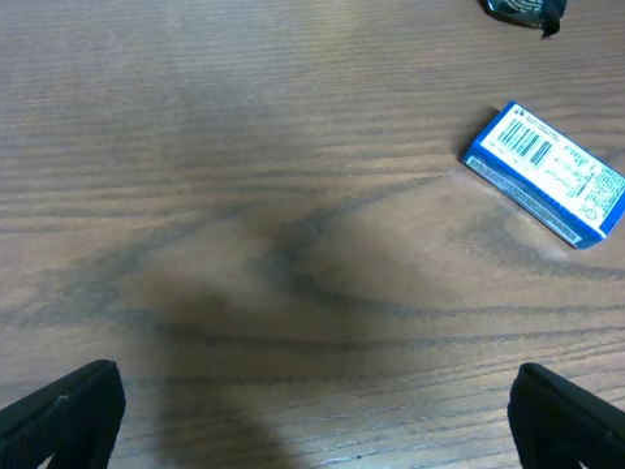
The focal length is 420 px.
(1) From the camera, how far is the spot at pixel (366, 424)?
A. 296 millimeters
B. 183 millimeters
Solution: B
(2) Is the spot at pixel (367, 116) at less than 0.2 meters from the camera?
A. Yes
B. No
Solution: B
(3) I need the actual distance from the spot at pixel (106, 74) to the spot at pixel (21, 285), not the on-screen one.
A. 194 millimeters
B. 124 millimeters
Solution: B
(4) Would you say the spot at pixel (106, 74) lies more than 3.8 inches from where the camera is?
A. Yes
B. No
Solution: A
